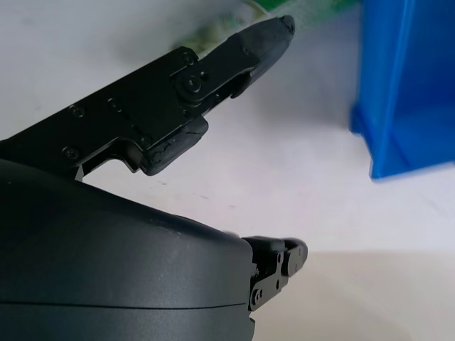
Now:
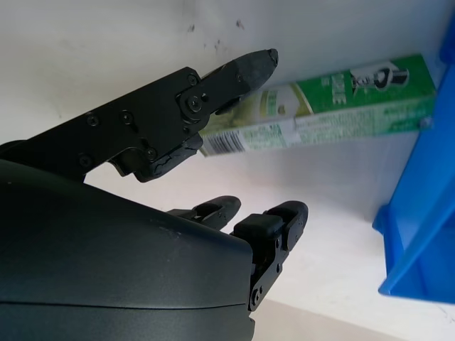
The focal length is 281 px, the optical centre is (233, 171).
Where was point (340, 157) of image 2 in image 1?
[303, 66]
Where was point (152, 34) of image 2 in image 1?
out of view
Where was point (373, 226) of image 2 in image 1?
[350, 130]
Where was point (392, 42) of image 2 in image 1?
out of view
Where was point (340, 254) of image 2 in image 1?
[330, 174]
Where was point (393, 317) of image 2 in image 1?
[393, 227]
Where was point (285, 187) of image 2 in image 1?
[264, 115]
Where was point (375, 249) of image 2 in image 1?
[358, 156]
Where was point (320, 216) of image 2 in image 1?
[302, 136]
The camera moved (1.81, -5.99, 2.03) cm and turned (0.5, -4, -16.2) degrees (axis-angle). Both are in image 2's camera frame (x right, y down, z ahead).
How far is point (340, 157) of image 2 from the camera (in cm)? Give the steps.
In image 1: (303, 66)
Lens distortion: small
Without the rotation = (303, 66) rotated by (-0.5, 4, 16.2) degrees = (351, 93)
Disparity in y = 93 - 157 = -64 px
Pixels from centre = 93 - 171 = -78 px
Depth = (focal length · move down - pixels from centre · move ahead) / disparity = (281 · (-5.99) - (-78) · 2.03) / (-64) = (-1683.19 - (-158.34)) / (-64) = -1524.85 / (-64) = 23.8 cm
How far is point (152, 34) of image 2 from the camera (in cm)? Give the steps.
In image 1: out of view, so can't triangulate
Depth by eye ≈ 19.0 cm
